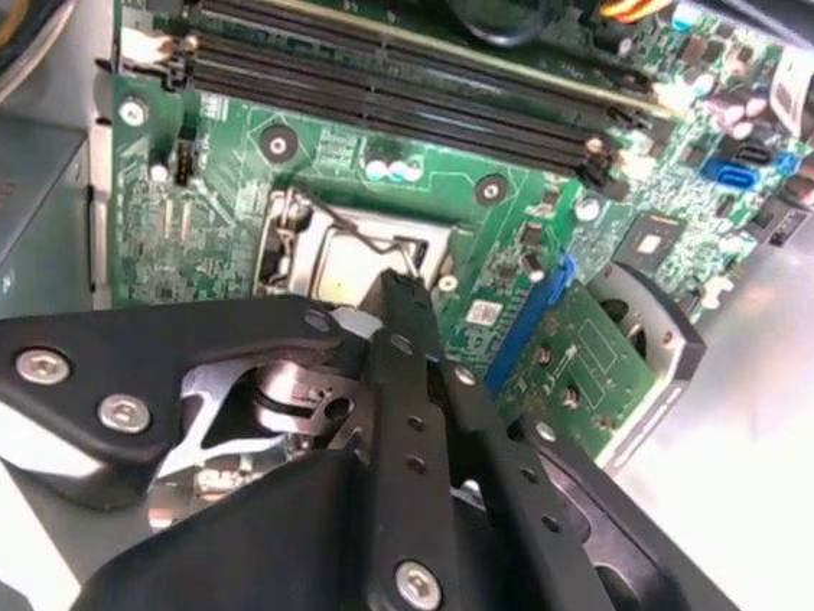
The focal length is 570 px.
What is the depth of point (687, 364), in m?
0.170
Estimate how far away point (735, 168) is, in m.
0.197
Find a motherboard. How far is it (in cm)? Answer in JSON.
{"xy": [309, 145], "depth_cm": 18.4}
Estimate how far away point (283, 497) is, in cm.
7.8
